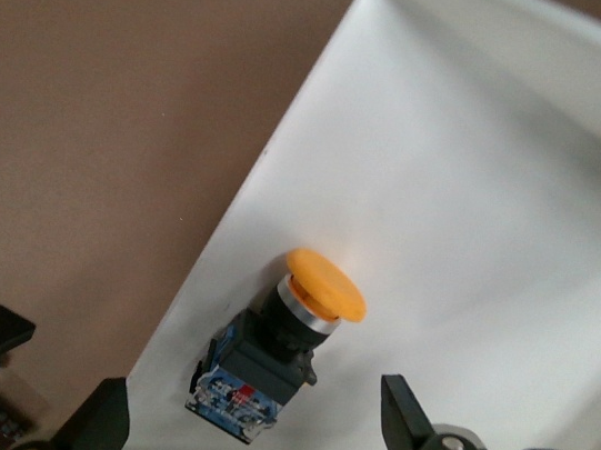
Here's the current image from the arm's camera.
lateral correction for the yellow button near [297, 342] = Right
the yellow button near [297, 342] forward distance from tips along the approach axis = 1.1 inches
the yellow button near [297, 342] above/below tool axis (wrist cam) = Up by 0.2 inches
